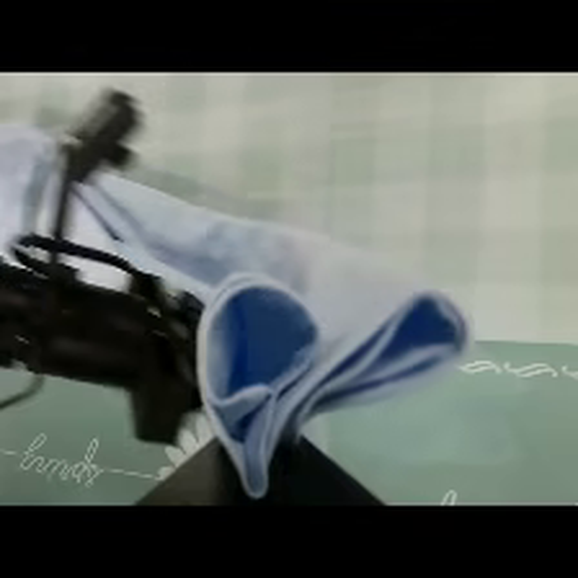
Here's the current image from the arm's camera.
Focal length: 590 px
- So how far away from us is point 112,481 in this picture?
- Close to 53.7 cm.
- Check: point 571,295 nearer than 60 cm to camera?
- Yes.
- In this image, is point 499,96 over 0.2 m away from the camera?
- Yes.
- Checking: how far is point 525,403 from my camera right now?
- I'd say 40.6 cm.
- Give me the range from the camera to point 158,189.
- About 54.4 cm.
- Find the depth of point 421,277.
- The depth is 44.1 cm.
